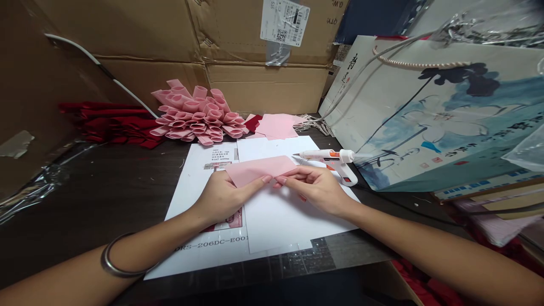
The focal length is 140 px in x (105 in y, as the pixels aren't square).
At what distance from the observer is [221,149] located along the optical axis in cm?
33.5

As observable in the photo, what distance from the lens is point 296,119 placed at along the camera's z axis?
43.0 cm

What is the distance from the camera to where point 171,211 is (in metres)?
0.220

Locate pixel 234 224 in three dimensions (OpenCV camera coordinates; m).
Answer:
(-0.058, 0.145, 0.210)

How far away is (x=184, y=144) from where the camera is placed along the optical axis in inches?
13.27

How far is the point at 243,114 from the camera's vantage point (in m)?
0.420

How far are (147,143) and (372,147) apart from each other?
19.89 inches

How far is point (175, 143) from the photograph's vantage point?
1.112ft

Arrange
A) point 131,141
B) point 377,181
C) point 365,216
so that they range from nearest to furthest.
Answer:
1. point 365,216
2. point 377,181
3. point 131,141

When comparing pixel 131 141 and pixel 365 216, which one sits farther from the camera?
pixel 131 141

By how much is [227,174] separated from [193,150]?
192mm

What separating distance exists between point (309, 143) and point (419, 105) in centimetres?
21.7

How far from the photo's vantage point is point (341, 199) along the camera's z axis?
0.181 meters

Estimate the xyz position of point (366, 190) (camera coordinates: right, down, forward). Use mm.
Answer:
(191, 98, 273)

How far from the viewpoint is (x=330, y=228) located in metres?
0.215

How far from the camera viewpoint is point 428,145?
188mm

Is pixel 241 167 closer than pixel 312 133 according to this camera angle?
Yes

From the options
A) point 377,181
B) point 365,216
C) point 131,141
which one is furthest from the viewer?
point 131,141

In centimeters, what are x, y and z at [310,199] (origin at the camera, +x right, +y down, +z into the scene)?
(5.3, 8.2, 18.3)

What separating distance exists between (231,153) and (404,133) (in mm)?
332

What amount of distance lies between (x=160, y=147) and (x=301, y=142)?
1.154 ft

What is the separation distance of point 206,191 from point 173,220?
0.054 meters
